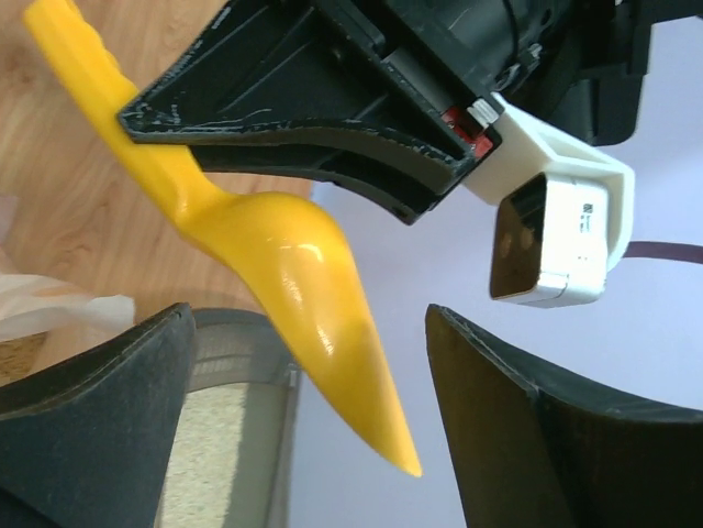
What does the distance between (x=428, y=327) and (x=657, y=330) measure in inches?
19.71

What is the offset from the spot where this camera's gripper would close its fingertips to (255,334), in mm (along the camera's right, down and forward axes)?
(-83, 57, 342)

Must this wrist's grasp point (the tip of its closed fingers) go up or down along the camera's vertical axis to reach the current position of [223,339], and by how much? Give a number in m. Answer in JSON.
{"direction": "down", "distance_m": 0.054}

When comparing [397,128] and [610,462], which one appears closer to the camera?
[610,462]

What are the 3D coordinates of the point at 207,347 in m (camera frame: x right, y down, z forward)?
(-0.131, 0.075, 0.417)

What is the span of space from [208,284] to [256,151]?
1.188 ft

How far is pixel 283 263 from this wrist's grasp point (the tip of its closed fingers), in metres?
0.018

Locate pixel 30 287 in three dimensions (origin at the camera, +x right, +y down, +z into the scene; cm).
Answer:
(-13.5, 1.0, 18.6)

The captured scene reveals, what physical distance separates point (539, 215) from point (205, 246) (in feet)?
0.368

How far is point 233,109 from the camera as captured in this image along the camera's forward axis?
0.529 ft

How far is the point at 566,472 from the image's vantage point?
71mm

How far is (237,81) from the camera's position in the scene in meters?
0.162

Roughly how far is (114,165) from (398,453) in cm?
35.6

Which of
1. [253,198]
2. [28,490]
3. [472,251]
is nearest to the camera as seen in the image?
[28,490]

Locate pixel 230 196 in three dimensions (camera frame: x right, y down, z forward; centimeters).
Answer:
(-4.3, -2.4, 16.2)

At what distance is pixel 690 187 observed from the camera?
0.555 meters

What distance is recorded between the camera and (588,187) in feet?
0.524

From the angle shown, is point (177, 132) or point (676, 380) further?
point (676, 380)

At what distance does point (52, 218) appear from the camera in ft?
1.121

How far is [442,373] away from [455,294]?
0.507m

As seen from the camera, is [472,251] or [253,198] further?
[472,251]

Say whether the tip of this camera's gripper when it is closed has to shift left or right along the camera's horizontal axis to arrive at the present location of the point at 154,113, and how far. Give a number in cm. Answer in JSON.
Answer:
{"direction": "left", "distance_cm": 5.1}

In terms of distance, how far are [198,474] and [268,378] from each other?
135 millimetres

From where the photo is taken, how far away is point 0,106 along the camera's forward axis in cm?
29.8

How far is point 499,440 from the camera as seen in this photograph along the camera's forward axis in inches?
3.77

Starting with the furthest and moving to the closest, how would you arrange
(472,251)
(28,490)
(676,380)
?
(472,251) > (676,380) > (28,490)

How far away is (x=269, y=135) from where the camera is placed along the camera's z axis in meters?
0.164
